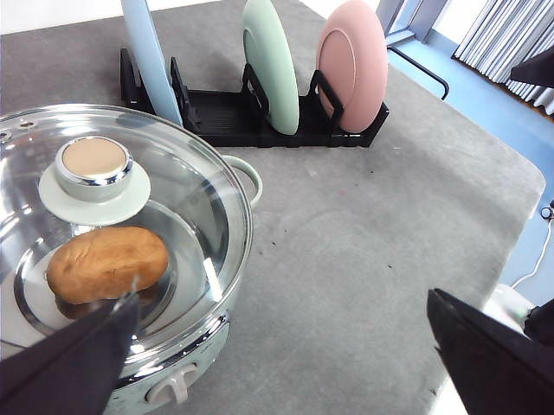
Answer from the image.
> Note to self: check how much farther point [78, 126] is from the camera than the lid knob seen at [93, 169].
Point [78, 126] is farther by 10.0 cm.
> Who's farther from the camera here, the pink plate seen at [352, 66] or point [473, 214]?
Point [473, 214] is farther.
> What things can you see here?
A pot with a clear lid, a brown potato-like object, a black rack, and blue, green and pink plates on a grey table.
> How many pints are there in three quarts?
There are six pints in three quarts.
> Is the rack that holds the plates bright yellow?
No, the rack is black.
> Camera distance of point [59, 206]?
Around 26.3 cm.
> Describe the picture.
A grey tabletop holds a pot with a brown, potato-like object resting on its clear lid, and behind it a black rack holds colored plates upright, with dark gripper parts at the edges of the view.
